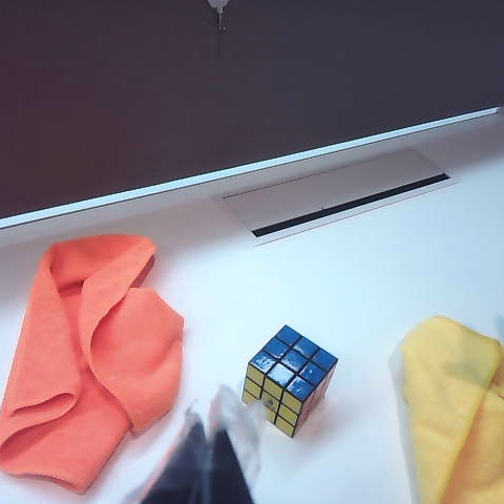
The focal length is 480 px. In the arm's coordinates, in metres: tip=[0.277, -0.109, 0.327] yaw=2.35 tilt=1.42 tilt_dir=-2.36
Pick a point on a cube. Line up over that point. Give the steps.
Cube: at (289, 379)
Where the gripper would land: below the picture
Error right in the picture ≈ 0.049 m
Error up in the picture ≈ 0.196 m
Picture right, in the arm's axes = (cos(yaw), sin(yaw)) = (cos(2.35), sin(2.35)) = (-0.703, 0.711)
Picture up, in the arm's axes = (-sin(yaw), cos(yaw)) = (-0.711, -0.703)
Move = error right × picture right + error up × picture up = 0.049 × (-0.703, 0.711) + 0.196 × (-0.711, -0.703) = (-0.174, -0.103) m
Goal = tip + move = (0.277, -0.109) + (-0.174, -0.103) = (0.103, -0.212) m
Length of the move = √((-0.174)² + (-0.103)²) = 0.202 m
Already lined up (within 0.02 m)? 0.202 ≥ 0.02, so no
